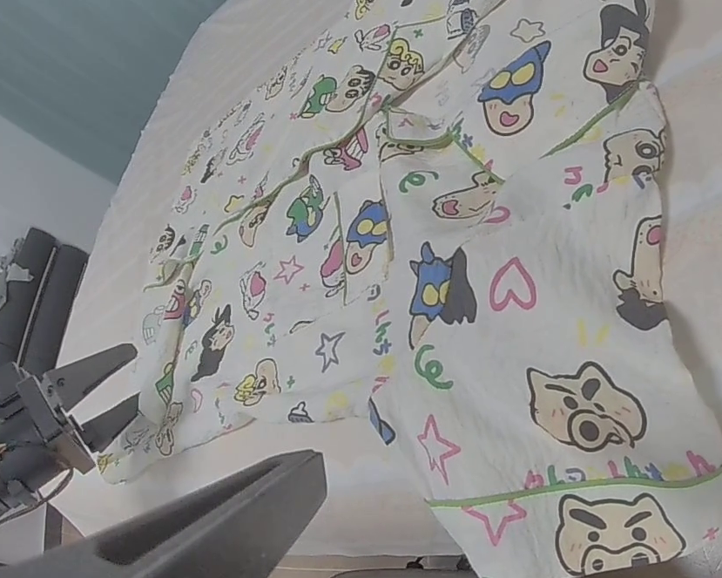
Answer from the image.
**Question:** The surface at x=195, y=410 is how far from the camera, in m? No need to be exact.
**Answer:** approximately 0.37 m

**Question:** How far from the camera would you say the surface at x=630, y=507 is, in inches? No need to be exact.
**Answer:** approximately 6 in

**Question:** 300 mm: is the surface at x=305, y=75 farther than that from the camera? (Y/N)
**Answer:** Y

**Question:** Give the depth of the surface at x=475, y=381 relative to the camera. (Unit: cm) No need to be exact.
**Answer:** approximately 19 cm

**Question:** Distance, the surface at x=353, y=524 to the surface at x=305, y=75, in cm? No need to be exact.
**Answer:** approximately 43 cm

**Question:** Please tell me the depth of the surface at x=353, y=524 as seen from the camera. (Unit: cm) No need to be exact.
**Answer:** approximately 25 cm

